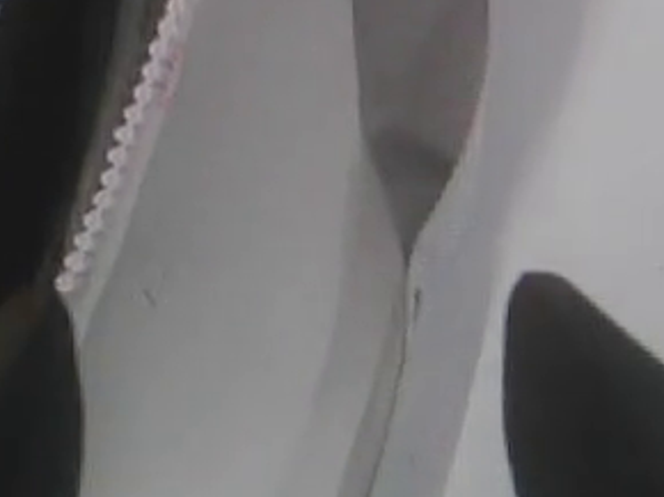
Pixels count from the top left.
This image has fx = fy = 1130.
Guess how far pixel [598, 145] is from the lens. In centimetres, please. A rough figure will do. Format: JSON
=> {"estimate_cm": 22}
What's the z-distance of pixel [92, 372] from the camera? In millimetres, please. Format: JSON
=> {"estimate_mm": 251}
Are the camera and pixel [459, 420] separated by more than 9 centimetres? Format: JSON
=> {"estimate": true}
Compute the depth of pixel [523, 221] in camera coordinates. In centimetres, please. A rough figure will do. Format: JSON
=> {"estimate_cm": 22}
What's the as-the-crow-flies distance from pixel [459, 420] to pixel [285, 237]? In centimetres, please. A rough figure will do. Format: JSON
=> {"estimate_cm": 5}
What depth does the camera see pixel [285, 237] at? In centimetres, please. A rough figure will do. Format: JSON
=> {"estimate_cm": 24}
